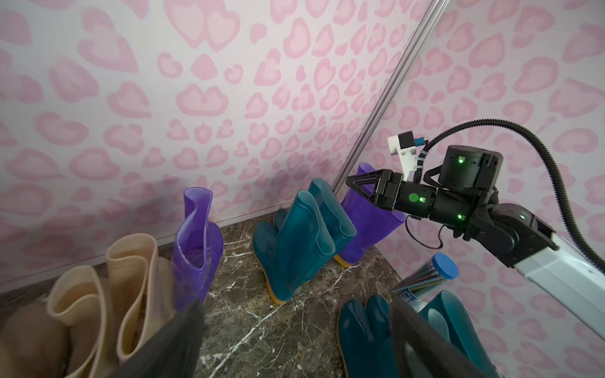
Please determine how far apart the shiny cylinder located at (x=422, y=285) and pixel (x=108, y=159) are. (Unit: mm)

819 mm

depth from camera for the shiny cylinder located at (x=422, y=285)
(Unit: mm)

614 mm

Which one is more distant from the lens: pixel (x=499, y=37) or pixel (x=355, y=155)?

pixel (x=355, y=155)

